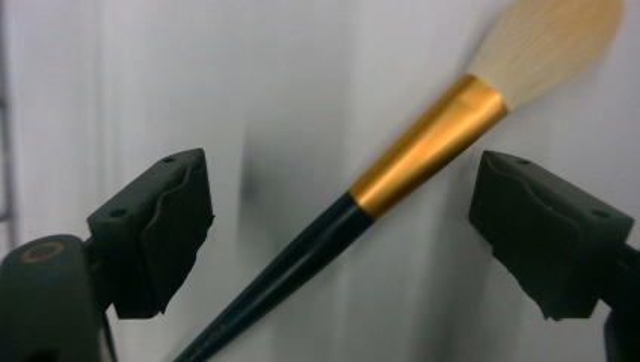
**Question:** Distance of the spot at pixel (17, 198) from the lens, in mm? Format: JSON
**Answer:** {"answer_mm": 122}

**Question:** What's the depth of the spot at pixel (212, 312) in this frame, in mm? Format: JSON
**Answer:** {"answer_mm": 117}

**Question:** For the spot at pixel (510, 260) and the spot at pixel (245, 183), which is farther from the camera? Format: JSON
**Answer:** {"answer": "spot at pixel (245, 183)"}

